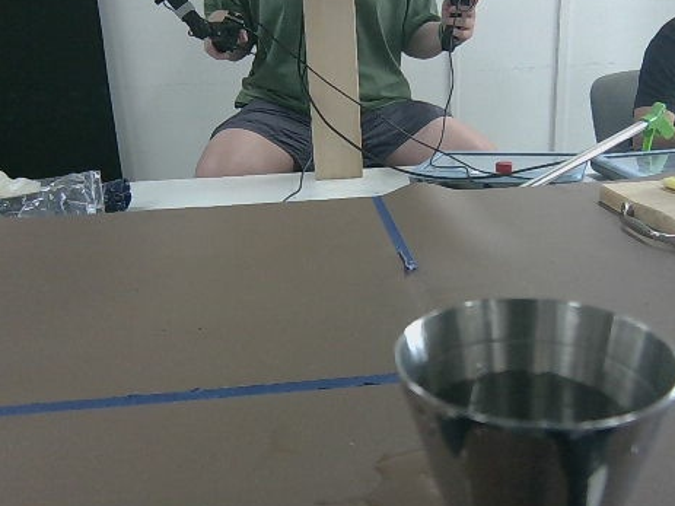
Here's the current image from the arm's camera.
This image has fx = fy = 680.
**quick q: the spot at [556, 67] under 5.2 m from the cam? True or false?**
true

**How far do you reckon the spot at [266, 115] is from the spot at [662, 448], in meters? Leave out the unit.**
1.40

**Guess how far the spot at [438, 171] is from the lens. Give it in meters. Leave out the unit.**
1.20

**Who's closer to the camera, the spot at [541, 31] or the spot at [524, 207]?**
spot at [524, 207]

